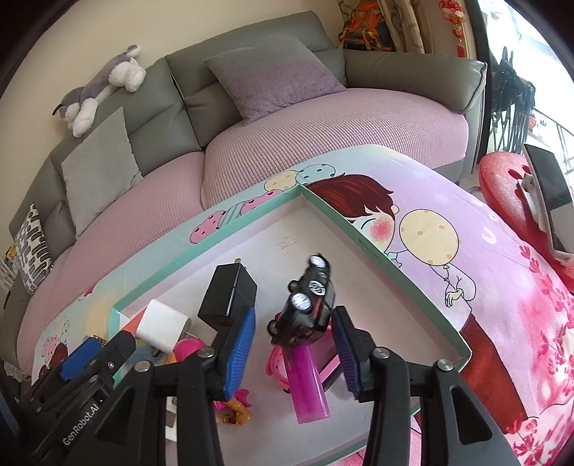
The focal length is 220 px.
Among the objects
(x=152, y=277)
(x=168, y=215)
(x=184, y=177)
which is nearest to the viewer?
(x=152, y=277)

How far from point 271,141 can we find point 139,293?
39.8cm

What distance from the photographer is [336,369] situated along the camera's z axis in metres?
0.126

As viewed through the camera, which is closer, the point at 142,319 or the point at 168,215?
the point at 142,319

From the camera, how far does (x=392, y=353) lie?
0.244ft

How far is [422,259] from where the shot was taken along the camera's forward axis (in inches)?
6.58

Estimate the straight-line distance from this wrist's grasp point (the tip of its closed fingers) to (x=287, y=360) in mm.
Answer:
34

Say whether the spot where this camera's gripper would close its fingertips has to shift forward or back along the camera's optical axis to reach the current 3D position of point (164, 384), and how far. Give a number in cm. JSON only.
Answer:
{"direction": "back", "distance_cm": 6.7}

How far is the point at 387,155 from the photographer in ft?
0.976

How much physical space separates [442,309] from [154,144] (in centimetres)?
98.0

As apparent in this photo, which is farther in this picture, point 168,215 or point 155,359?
point 168,215

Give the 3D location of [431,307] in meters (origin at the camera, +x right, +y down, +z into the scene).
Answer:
(0.094, 0.036, 0.123)

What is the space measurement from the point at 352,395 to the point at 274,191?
0.265 m

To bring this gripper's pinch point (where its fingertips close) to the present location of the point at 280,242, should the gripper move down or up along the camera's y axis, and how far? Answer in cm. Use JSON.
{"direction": "up", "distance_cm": 4.8}

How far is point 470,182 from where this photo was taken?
24.72 inches

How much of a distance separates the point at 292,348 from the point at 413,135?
530 millimetres

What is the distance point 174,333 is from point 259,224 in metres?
0.148

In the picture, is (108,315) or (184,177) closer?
(108,315)

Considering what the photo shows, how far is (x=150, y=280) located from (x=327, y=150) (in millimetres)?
375

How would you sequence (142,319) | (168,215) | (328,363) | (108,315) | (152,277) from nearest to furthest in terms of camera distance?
(328,363) < (142,319) < (152,277) < (108,315) < (168,215)

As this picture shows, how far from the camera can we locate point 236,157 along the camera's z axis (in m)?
0.450

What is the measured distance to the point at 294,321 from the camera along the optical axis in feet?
0.345

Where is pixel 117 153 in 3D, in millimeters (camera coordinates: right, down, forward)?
(-655, -378, 574)

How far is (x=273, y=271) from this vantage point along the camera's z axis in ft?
0.699

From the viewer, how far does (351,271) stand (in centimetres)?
18.8

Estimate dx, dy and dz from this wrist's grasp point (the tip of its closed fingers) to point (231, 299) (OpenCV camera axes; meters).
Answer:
(-0.045, -0.002, 0.029)

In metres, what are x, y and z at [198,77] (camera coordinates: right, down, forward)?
(-0.390, -0.744, 0.654)
